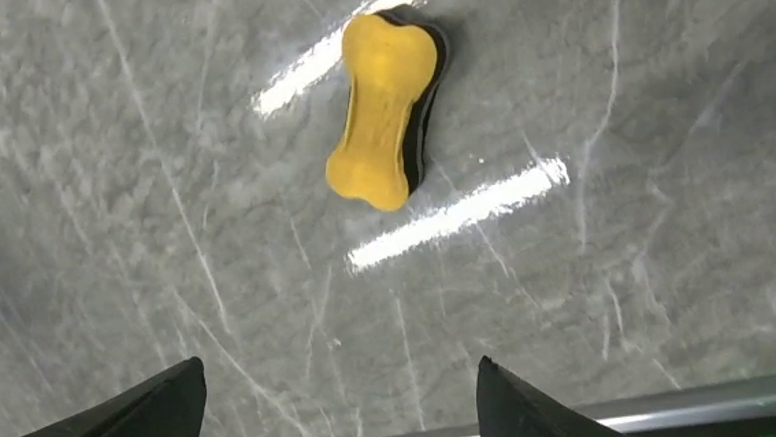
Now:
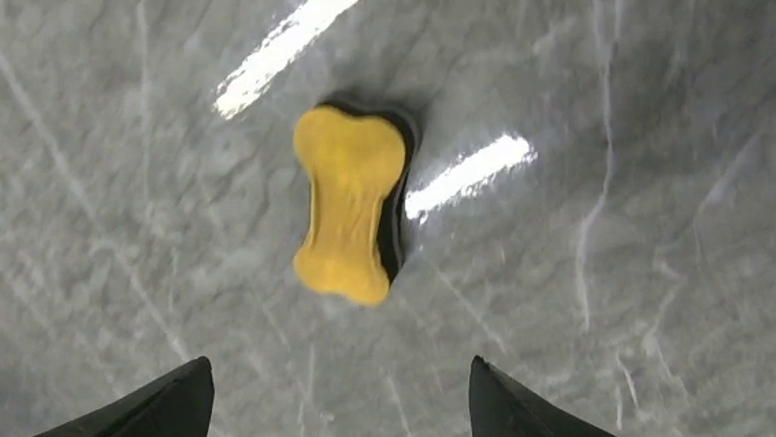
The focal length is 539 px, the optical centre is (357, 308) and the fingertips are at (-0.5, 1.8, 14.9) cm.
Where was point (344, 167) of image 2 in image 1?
[382, 72]
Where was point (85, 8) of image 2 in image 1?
out of view
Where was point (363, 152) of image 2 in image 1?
[400, 57]
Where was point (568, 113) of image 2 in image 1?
[582, 36]
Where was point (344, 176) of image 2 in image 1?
[380, 80]
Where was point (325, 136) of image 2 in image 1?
[368, 41]
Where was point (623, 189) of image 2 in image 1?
[624, 111]
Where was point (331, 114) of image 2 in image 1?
[376, 21]
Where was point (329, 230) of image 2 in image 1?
[361, 134]
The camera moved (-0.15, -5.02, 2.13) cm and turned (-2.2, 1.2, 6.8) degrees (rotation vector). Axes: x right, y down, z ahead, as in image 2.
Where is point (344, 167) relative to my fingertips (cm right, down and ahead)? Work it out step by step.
Match in image 1: (382, 72)
Lens distortion: small
Corrected for the turn = (382, 72) rotated by (2.2, -1.2, -6.8) degrees = (341, 46)
Shift in y = 46 − 167 = -121 px
Pixels from centre = 46 − 308 = -262 px
Depth = (focal length × move down − pixels from centre × move ahead) ÷ shift = (539 × (-5.02) − (-262) × 2.13) ÷ (-121) = (-2705.78 − (-558.06)) ÷ (-121) = -2147.72 ÷ (-121) = 17.7 cm
Right of the camera = (x − centre x) × depth ÷ focal length = (344 − 357) × 17.7 ÷ 539 = -0.4 cm
Down from the camera = (y − centre y) × depth ÷ focal length = (167 − 308) × 17.7 ÷ 539 = -4.6 cm
Offset = (right, down, depth) − fingertips = (-0.4, -4.6, 17.7) − (-0.5, 1.8, 14.9) = (0.1, -6.4, 2.8) cm
If I closed now, would that point be between the fingertips? no
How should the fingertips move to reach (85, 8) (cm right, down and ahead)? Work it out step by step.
Match in image 1: out of view, so can't triangulate
Estimated depth ≈ 19.5 cm
Right of the camera ≈ -10.0 cm
Down from the camera ≈ -11.0 cm
Offset = (right, down, depth) − fingertips = (-10.0, -11.0, 19.5) − (-0.5, 1.8, 14.9) = (-9.5, -12.8, 4.6) cm
If I closed now, would that point be between the fingertips? no
